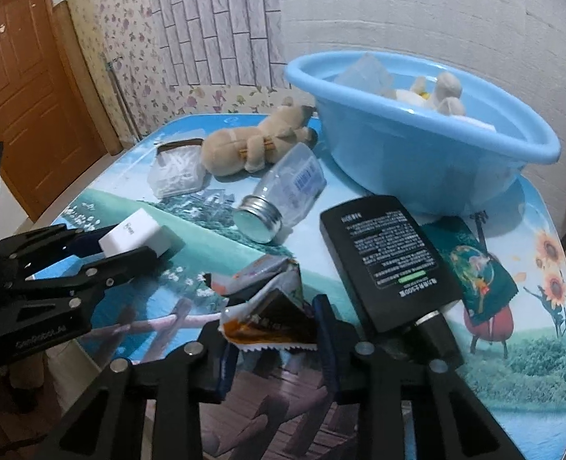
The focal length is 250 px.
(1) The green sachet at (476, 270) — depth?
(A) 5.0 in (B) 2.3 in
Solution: A
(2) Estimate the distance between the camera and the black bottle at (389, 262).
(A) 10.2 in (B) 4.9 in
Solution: B
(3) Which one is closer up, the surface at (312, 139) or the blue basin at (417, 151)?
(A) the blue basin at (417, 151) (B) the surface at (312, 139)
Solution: A
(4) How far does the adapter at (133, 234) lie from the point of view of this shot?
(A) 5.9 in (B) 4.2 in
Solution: A
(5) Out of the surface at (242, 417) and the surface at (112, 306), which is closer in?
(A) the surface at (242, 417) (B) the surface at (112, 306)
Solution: A
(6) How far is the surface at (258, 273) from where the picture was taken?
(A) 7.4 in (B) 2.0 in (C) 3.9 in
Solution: C
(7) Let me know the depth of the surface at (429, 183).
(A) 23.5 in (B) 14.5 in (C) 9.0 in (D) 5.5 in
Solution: D
